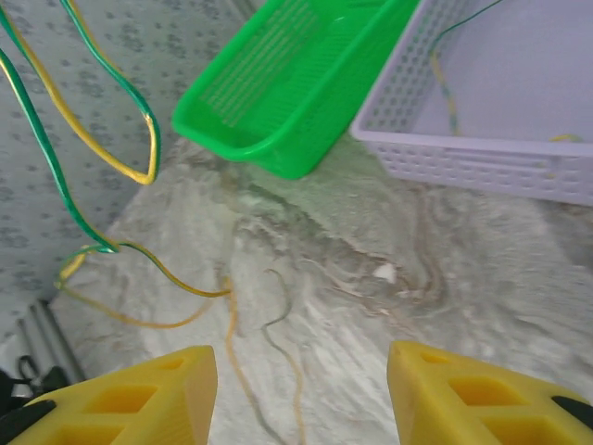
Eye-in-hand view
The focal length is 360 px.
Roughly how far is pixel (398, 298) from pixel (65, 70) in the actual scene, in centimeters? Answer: I'd say 64.7 cm.
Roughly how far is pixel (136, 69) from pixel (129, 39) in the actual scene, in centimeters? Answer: I'd say 5.1 cm.
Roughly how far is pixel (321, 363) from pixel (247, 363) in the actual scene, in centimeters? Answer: I'd say 8.2 cm.
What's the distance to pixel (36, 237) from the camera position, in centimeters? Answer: It's 64.0 cm away.
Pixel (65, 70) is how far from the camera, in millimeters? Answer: Close to 604 mm.
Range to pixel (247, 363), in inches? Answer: Roughly 14.1 in.
